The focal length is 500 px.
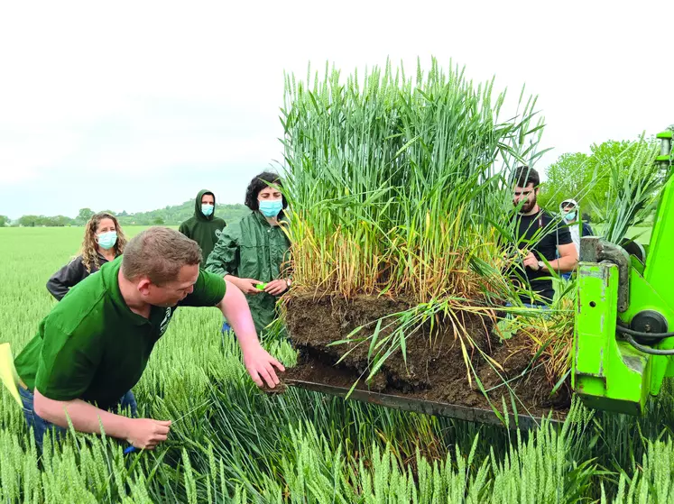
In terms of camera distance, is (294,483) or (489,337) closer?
(294,483)

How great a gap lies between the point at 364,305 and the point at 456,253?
0.40m

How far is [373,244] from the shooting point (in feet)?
6.67

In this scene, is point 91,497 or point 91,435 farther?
point 91,435

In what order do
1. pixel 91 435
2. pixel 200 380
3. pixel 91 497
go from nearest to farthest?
pixel 91 497 → pixel 91 435 → pixel 200 380

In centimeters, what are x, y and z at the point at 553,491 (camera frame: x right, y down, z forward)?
(58, 64, 133)

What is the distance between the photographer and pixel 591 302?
4.52 ft

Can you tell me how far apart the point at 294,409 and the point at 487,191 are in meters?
1.29

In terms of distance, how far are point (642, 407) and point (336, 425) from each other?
1.25m

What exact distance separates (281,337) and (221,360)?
20.9 inches

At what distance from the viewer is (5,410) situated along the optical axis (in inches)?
84.7

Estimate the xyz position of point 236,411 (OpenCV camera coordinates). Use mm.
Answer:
(-479, 763, 2381)

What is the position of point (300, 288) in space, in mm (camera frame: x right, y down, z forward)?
(-160, 160, 2148)

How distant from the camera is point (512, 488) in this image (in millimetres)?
1251

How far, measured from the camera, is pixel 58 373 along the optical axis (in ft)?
5.17

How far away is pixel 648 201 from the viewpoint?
1.63m

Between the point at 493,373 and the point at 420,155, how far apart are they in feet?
2.86

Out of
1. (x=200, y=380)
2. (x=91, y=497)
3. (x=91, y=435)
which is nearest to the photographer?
(x=91, y=497)

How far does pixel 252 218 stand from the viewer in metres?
2.94

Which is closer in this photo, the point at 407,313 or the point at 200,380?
the point at 407,313

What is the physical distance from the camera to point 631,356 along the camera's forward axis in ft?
4.84

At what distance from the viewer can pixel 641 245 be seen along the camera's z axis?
1.73 m

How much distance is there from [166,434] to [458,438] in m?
1.19
